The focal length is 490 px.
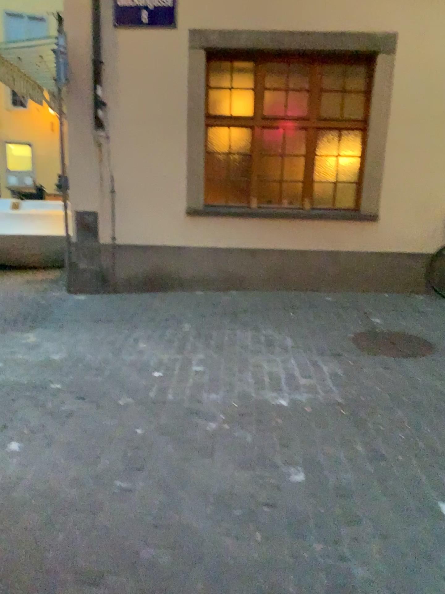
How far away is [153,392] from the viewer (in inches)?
134

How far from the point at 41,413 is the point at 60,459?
656 millimetres

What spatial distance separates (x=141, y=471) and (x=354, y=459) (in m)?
1.09

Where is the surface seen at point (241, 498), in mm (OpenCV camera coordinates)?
(86, 924, 2191)

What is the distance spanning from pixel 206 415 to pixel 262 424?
0.35 m

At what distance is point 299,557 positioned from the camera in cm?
185

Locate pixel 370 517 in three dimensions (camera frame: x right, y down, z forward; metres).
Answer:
(0.63, 0.95, 2.07)

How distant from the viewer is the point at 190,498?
218 cm

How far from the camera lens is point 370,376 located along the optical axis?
3.76m

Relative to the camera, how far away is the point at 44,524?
2.01m

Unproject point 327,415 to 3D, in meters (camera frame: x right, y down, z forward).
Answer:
(0.65, 0.77, 3.06)

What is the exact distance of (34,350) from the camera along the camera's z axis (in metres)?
4.34

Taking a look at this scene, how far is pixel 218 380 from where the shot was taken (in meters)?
3.64

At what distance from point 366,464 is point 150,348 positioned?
7.93 feet

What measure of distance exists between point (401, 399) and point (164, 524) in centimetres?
195

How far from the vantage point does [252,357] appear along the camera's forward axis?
4.19 meters

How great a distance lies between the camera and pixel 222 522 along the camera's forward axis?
2.04m
